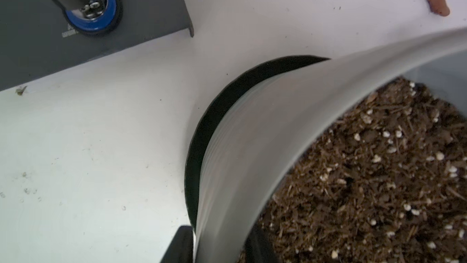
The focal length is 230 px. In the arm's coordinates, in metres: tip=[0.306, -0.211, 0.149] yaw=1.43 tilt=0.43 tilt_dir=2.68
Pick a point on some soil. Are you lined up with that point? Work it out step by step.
Soil: pixel (378, 216)
Where the gripper would land: (221, 235)
Gap right in the image ≈ 0.125 m
Gap up in the image ≈ -0.032 m, after correcting for the viewing angle (in raw pixels, the point is above the landing spot)
Image right, in the arm's axes = (cos(yaw), sin(yaw)) = (cos(1.43), sin(1.43)) = (0.140, 0.990)
Image up, in the arm's axes = (-sin(yaw), cos(yaw)) = (-0.990, 0.140)
Move = gap right × image right + gap up × image up = 0.125 × (0.140, 0.990) + (-0.032) × (-0.990, 0.140) = (0.049, 0.119) m
Target = tip + move = (0.306, -0.211) + (0.049, 0.119) = (0.355, -0.092) m
Length of the move = √(0.049² + 0.119²) = 0.129 m
Lined up (within 0.02 m)? 0.129 ≥ 0.02, so no
